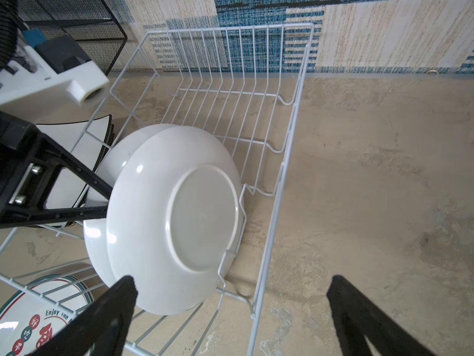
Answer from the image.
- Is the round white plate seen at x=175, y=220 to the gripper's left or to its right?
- left
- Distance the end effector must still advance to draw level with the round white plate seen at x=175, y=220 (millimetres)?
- About 90 mm.
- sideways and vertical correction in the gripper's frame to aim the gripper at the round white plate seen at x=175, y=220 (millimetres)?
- Left: 52 mm, down: 33 mm.
